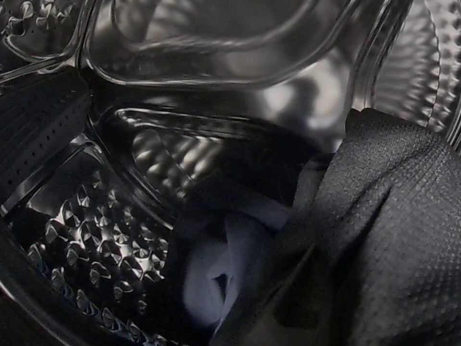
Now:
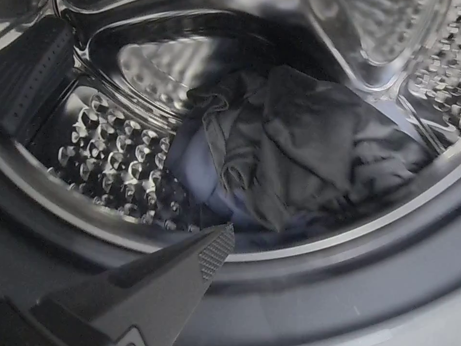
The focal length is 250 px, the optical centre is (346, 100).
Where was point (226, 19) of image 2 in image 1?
[258, 127]
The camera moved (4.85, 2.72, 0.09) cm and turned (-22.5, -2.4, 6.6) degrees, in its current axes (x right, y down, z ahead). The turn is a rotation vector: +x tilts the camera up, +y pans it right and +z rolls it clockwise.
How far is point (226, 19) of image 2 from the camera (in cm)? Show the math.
Match in image 1: (258, 127)
Lens distortion: too large to triangulate
Depth by eye ≈ 25.7 cm
